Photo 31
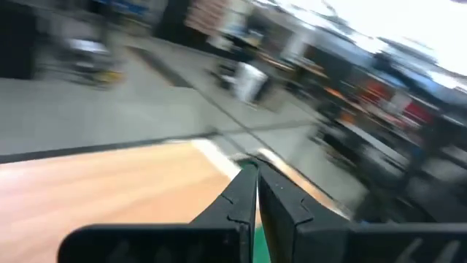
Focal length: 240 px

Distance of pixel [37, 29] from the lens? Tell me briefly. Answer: Looks like 180 cm.
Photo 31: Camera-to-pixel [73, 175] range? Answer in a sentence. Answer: The camera is 26 cm from pixel [73, 175].
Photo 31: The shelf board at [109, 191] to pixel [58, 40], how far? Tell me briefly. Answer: Close to 311 cm.
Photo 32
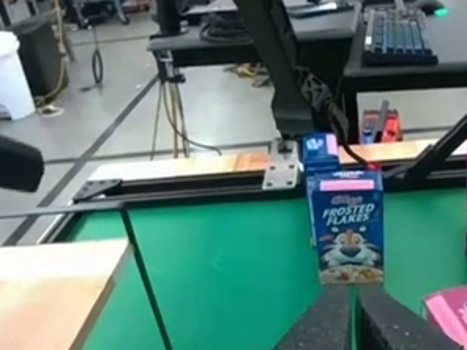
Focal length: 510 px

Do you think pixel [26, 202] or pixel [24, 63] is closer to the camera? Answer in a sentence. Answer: The nearer one is pixel [26, 202].
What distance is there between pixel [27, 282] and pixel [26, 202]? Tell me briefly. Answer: Best guess: 263 cm.
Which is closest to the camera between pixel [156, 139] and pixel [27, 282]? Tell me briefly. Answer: Closer: pixel [27, 282]
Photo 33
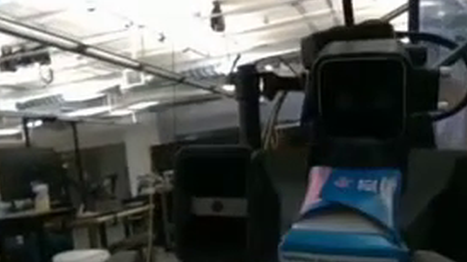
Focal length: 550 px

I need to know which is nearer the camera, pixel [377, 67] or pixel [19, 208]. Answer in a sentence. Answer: The nearer one is pixel [377, 67].
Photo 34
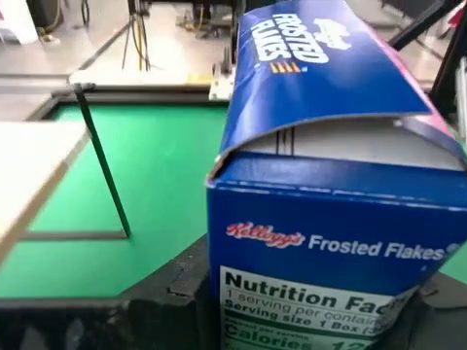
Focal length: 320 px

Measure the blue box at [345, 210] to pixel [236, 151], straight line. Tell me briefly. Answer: 2 cm or so.
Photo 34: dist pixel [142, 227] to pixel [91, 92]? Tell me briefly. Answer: Straight line: 38 cm.
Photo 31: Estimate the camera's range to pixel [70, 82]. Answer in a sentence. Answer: Pixel [70, 82] sits about 231 cm away.
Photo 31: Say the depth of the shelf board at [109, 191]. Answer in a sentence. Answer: I'd say 27 cm.
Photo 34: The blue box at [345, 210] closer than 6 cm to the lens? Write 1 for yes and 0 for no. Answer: 1
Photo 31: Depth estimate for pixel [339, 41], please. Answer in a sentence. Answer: It's about 406 cm away.
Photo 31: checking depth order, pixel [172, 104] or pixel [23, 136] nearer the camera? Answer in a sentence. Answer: Pretty sure it's pixel [23, 136].
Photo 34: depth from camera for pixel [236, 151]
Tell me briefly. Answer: 5 cm or so.
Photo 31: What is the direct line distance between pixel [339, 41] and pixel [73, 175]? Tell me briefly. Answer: Roughly 458 cm.
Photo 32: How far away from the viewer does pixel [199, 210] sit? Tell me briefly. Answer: About 76 cm from the camera.
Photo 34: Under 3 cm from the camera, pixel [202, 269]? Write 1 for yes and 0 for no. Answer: 0
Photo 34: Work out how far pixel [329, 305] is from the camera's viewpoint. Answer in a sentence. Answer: The depth is 6 cm.
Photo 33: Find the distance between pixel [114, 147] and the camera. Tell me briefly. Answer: Approximately 546 cm.
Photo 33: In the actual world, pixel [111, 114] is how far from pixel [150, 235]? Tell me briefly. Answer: Looks like 130 cm.
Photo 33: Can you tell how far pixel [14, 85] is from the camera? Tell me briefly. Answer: Around 557 cm.
